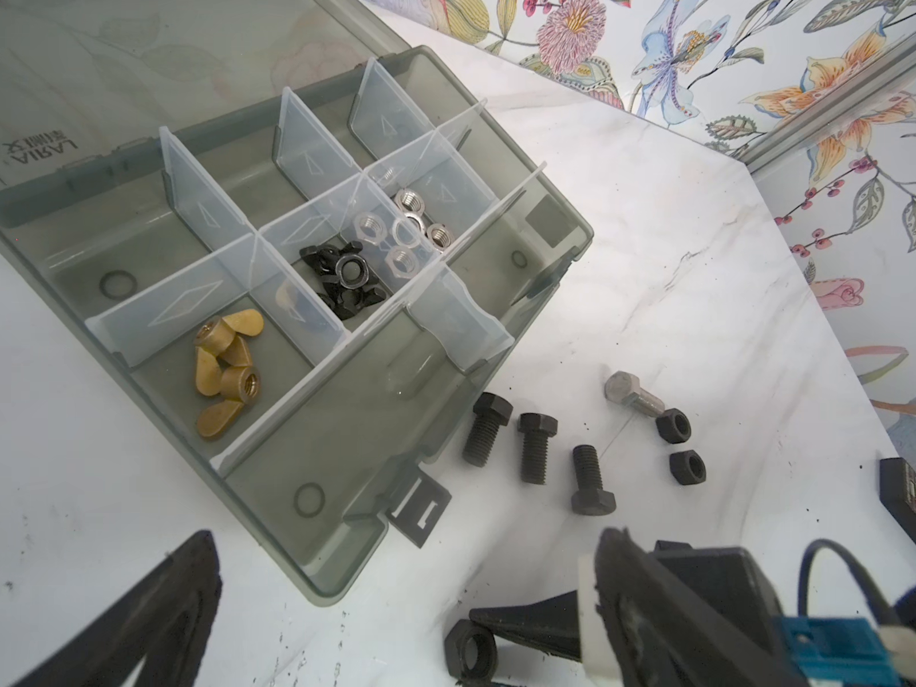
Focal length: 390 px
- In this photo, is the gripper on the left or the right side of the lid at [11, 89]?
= right
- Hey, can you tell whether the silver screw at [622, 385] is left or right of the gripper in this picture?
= right
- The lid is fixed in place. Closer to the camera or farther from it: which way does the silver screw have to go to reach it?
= closer
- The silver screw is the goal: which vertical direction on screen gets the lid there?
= down
